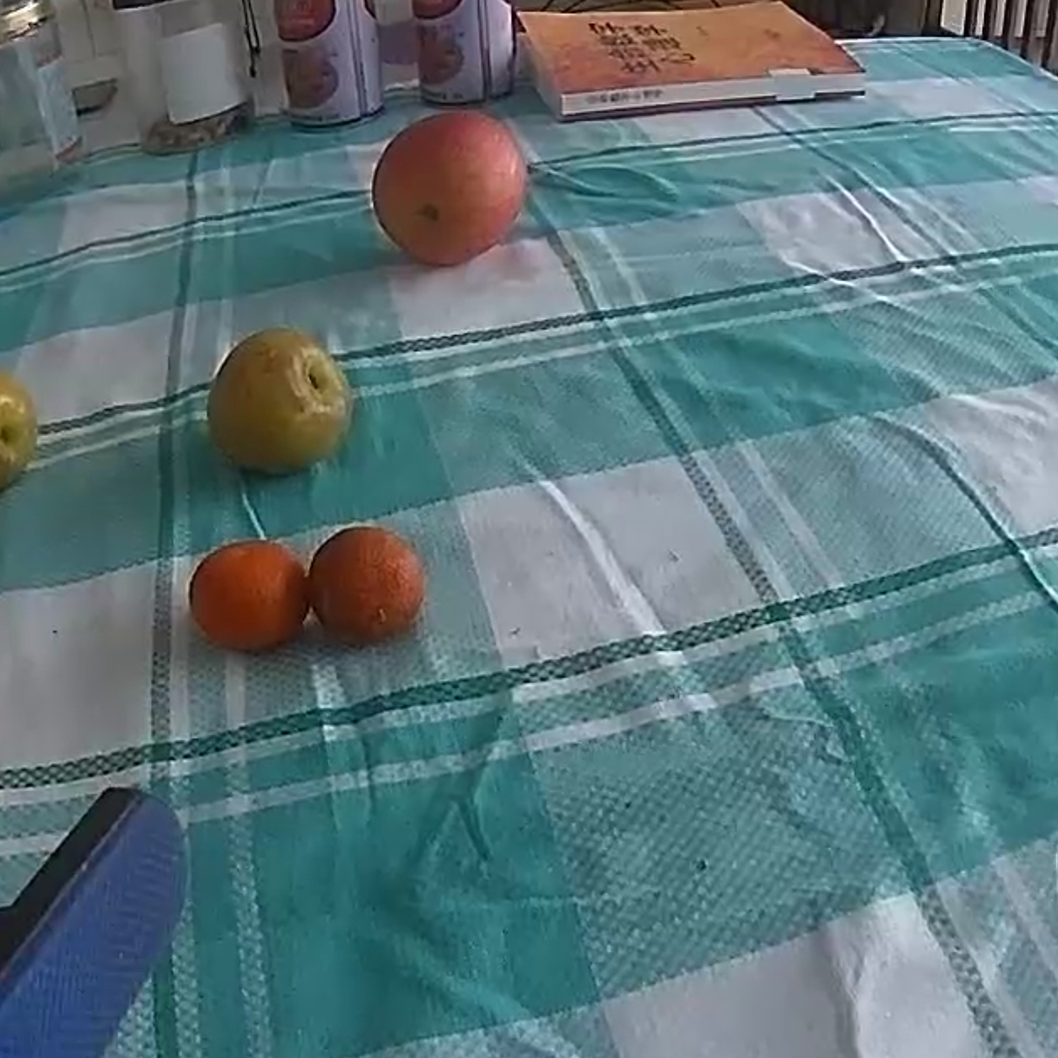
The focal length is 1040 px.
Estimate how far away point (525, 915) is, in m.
0.218
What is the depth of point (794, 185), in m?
0.507
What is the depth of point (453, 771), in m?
0.250
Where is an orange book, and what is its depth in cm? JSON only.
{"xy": [624, 58], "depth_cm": 61.1}
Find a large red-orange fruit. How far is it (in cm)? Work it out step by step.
Location: (448, 194)
Edges: (380, 225), (520, 149)
Size in the image = sqrt((520 - 380)^2 + (225 - 149)^2) = 159 px
Physical size ≈ 6.9 cm
Depth = focal length * physical size / size in the image = 1040 * 6.9 / 159 = 45.1 cm
